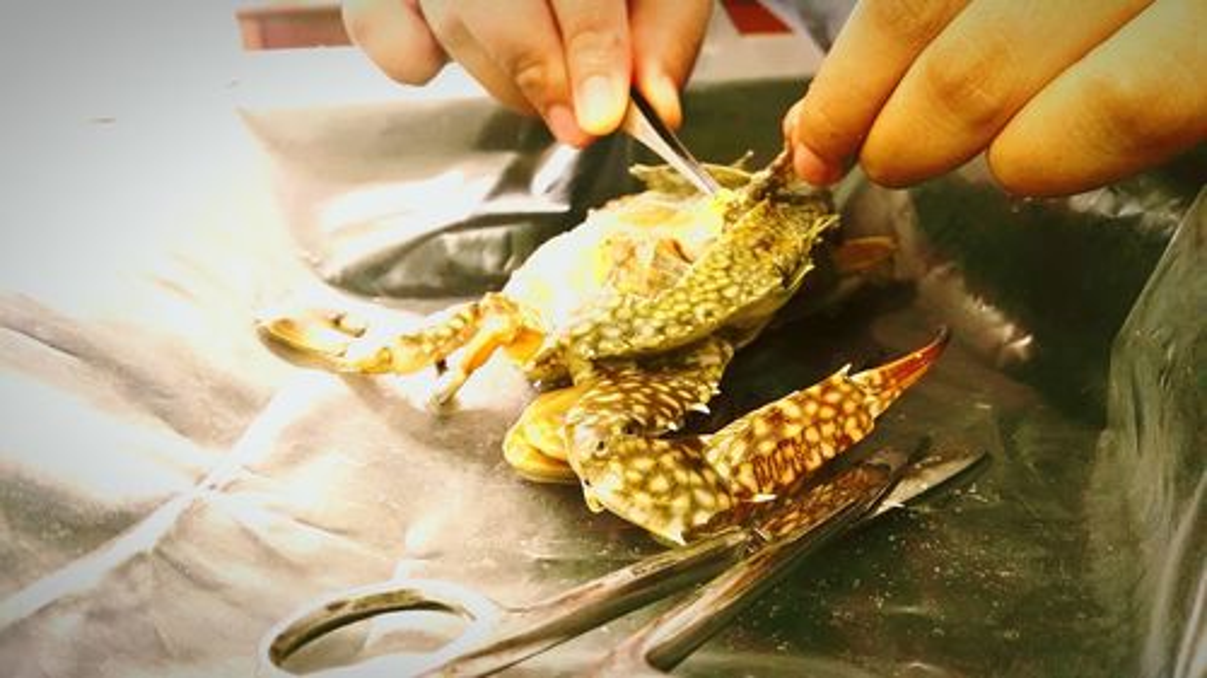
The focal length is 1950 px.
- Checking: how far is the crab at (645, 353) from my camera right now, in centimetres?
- about 49.8 cm
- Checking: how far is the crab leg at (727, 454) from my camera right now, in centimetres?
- about 46.0 cm
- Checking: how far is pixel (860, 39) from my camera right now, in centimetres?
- about 46.3 cm
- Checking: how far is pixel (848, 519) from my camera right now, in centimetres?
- about 45.2 cm
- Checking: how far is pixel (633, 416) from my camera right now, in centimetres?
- about 46.9 cm
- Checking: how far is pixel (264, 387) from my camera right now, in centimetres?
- about 51.5 cm
